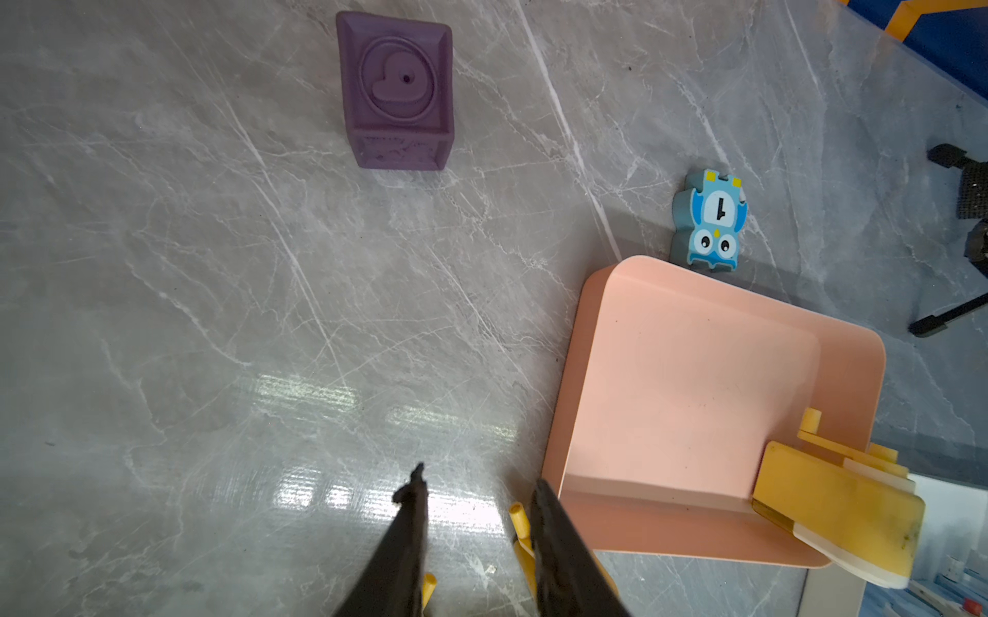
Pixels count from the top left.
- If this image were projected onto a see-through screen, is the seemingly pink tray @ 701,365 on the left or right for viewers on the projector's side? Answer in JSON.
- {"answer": "right"}
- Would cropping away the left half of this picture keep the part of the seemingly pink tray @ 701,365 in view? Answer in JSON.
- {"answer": "yes"}
